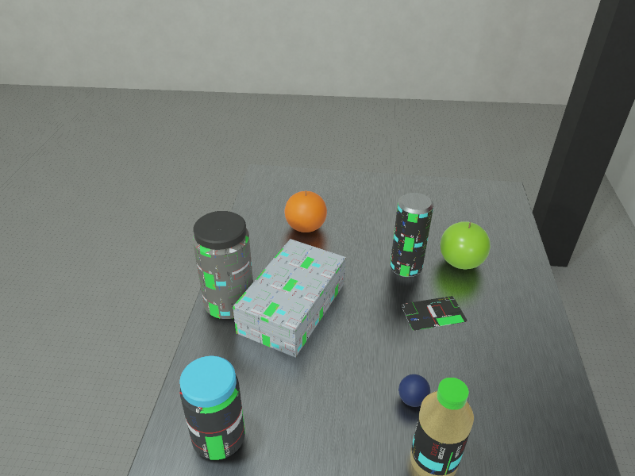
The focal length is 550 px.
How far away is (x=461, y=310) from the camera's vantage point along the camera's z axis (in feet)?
2.703

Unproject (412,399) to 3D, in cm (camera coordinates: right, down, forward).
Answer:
(11.7, 19.9, 67.2)

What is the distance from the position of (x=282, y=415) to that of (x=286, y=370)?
0.069 meters

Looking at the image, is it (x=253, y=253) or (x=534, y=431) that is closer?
(x=534, y=431)

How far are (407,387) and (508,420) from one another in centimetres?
13.4

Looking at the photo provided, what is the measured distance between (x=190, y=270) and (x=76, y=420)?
669mm

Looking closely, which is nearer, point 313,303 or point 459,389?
point 459,389

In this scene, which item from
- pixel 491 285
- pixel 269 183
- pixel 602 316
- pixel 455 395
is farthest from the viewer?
pixel 602 316

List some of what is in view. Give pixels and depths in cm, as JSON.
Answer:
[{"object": "bottle", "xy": [442, 430], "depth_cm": 55.9}, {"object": "card", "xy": [433, 312], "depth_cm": 81.9}, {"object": "jar", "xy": [213, 407], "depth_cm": 57.2}, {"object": "box", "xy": [290, 297], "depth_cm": 76.3}]

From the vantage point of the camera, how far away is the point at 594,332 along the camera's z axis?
72.40 inches

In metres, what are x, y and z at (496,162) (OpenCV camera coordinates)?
(0.882, -0.374, 2.691)

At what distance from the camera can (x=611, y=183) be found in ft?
8.317

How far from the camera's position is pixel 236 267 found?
0.745 metres

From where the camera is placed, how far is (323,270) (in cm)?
80.6

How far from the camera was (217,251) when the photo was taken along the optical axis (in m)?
0.721

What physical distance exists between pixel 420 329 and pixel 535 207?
147.1 centimetres

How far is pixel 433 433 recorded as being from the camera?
1.856 feet

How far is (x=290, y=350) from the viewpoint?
0.746m
